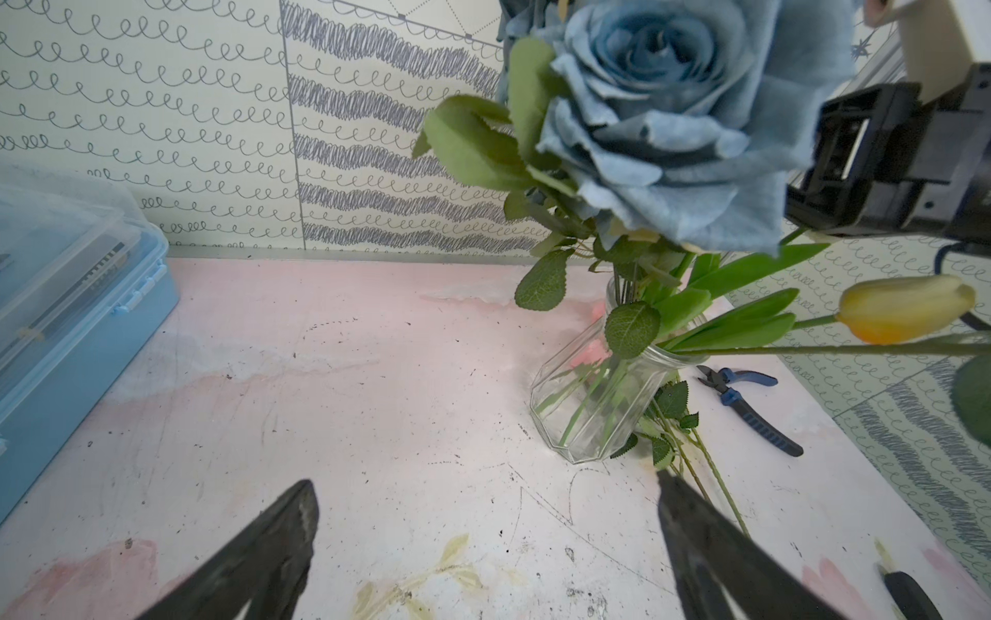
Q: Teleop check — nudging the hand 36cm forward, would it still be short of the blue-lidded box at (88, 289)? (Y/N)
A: N
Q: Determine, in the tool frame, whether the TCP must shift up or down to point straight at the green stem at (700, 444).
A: down
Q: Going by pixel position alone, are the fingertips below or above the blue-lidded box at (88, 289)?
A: below
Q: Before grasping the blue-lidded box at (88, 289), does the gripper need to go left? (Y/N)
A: Y
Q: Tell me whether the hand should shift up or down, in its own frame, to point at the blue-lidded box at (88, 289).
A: down
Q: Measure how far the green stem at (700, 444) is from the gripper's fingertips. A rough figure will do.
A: 17in
